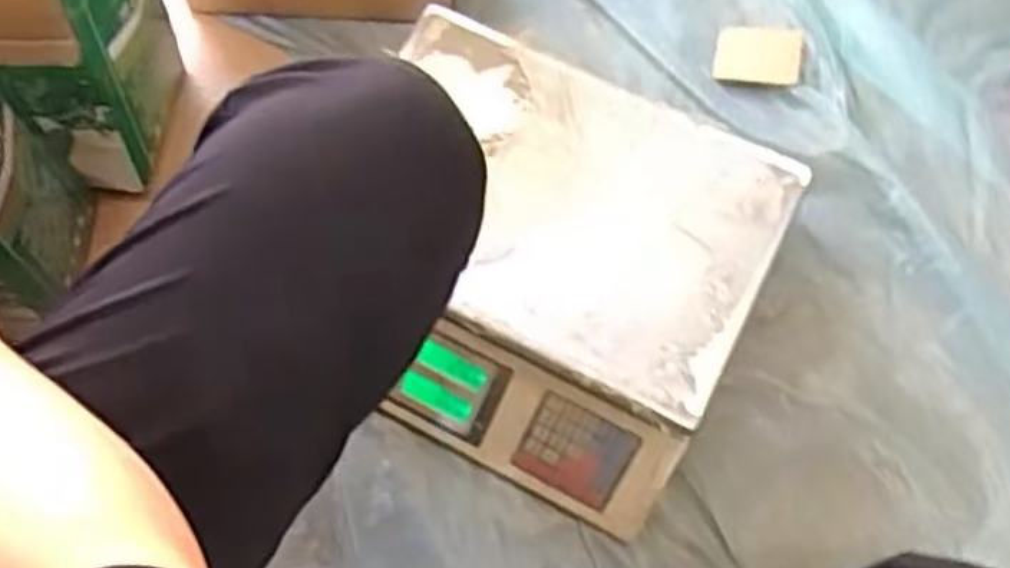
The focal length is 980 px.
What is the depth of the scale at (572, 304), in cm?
77.1
